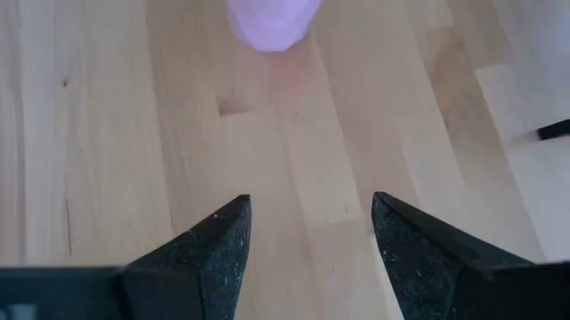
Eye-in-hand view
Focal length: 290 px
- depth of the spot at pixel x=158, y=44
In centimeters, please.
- The spot at pixel x=158, y=44 sits about 23.7 cm away.
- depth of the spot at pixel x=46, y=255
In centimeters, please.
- The spot at pixel x=46, y=255 sits about 19.4 cm away.
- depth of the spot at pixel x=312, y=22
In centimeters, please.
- The spot at pixel x=312, y=22 sits about 25.8 cm away.
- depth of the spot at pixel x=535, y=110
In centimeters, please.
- The spot at pixel x=535, y=110 sits about 26.4 cm away.
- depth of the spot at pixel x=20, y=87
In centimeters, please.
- The spot at pixel x=20, y=87 sits about 21.7 cm away.
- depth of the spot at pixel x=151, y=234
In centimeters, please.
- The spot at pixel x=151, y=234 sits about 20.5 cm away.
